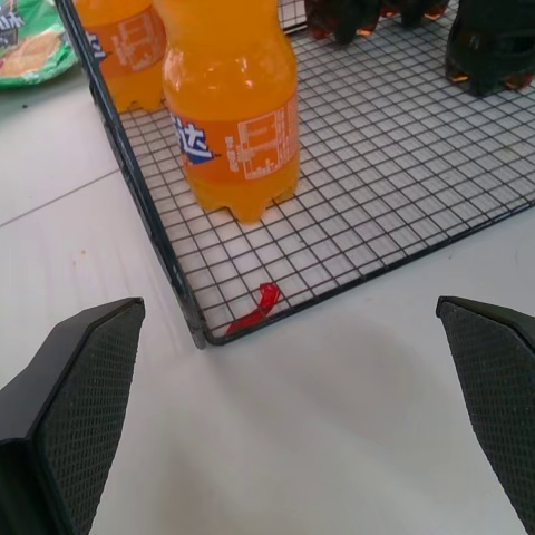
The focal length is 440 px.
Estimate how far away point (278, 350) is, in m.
0.193
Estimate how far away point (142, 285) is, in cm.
22.4
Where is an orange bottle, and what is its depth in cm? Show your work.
Position in the image: (231, 106)
Opposite edges: (171, 114), (297, 101)
Size in pixels = √((297 - 171)² + (114 - 101)²) = 127 px
Real size ≈ 5.7 cm
Distance = focal length · real size / size in pixels = 440 · 5.7 / 127 = 19.7 cm
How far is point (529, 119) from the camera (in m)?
0.274
